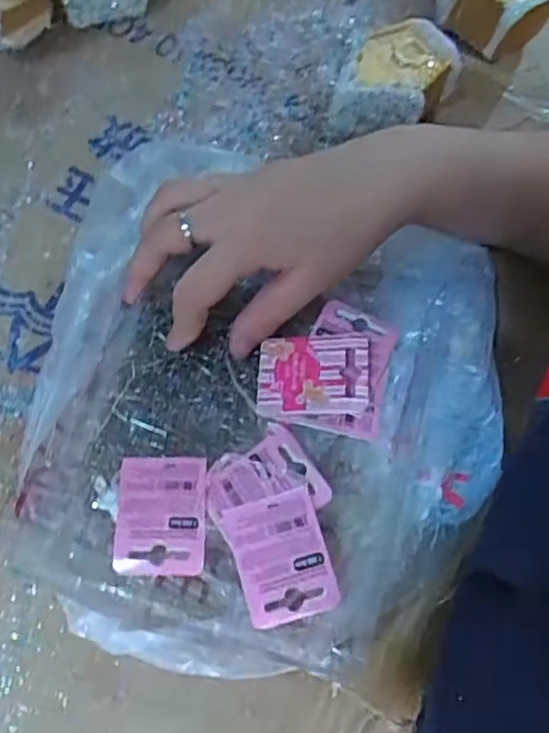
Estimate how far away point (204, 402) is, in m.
0.35
